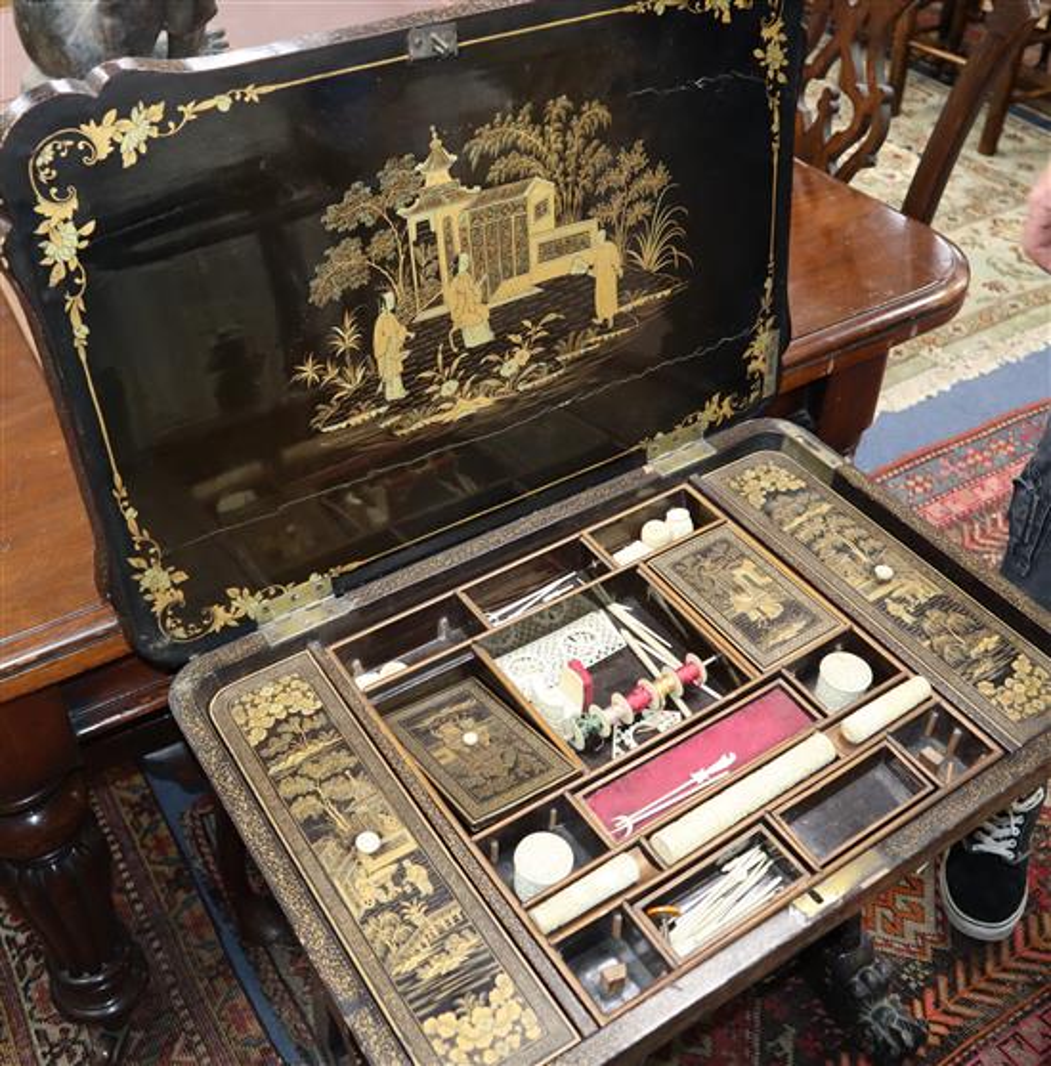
Would you say the sewing tool seen at (742,799) is wider than 1 centimeter? (yes/no)
Yes
Is the white round lidded pot seen at (541,864)'s width under 7 centimeters? (yes/no)
Yes
From end to end, how long is the sewing tool seen at (742,799)? Give it in cm. A rough figure will do.
Roughly 14 centimeters at its longest.
Give an estimate of the distance between the white sole shoe seen at (979,925) and the sewing tool seen at (742,799). Give it in cm. A rough figure will do.
70 centimeters or so.
